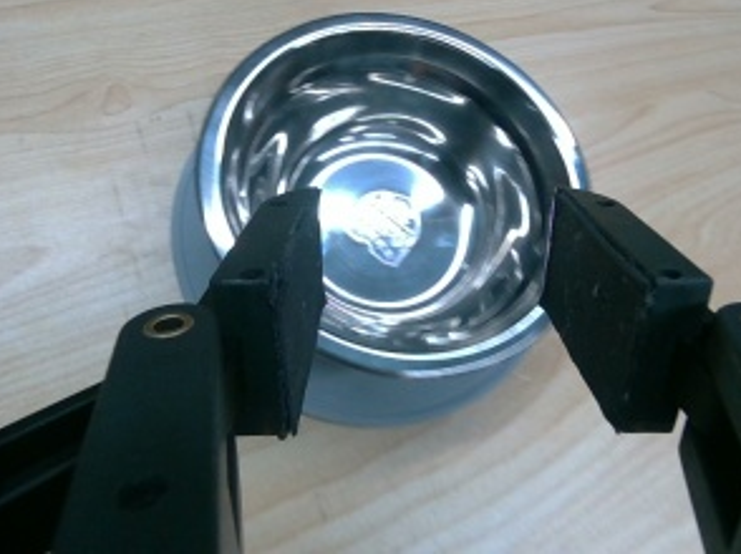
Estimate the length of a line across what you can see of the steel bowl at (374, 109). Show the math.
True span ≈ 13.1 cm
Edges: (235, 69), (526, 348)
Span in pixels = √((526 - 235)² + (348 - 69)²) = 403 px
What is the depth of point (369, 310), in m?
0.21
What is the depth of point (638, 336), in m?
0.08
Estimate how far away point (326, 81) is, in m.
0.20
